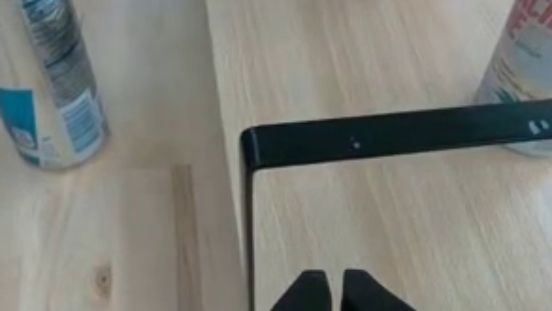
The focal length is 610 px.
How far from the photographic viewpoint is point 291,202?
0.279 metres

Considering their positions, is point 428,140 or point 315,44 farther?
point 315,44

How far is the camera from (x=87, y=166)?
345mm

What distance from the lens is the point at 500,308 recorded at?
24.8 centimetres

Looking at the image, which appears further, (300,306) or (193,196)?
(193,196)

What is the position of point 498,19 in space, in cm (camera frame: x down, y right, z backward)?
(-7.9, 13.1, -36.1)

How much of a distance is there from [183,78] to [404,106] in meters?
0.144

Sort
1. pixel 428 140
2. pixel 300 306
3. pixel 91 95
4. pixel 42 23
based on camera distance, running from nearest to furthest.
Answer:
pixel 300 306 → pixel 428 140 → pixel 42 23 → pixel 91 95

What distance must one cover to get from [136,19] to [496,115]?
1.087ft

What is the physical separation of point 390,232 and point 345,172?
0.124 ft

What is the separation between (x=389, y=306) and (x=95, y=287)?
240 millimetres

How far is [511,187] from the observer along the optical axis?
28.7cm

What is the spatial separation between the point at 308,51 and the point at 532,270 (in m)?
0.163

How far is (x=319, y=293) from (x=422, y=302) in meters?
0.170

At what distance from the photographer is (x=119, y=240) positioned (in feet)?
1.036

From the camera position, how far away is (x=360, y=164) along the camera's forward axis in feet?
0.961

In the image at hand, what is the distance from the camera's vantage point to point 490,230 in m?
0.271

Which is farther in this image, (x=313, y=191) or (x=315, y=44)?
(x=315, y=44)

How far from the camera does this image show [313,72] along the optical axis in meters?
0.331

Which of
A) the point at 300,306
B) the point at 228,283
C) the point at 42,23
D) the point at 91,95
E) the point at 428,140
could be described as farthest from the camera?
the point at 91,95

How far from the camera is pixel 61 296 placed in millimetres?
296

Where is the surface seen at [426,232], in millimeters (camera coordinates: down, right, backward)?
(34, 67, -270)

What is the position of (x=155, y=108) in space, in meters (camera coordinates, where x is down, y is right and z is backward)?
(-0.028, -0.072, -0.372)
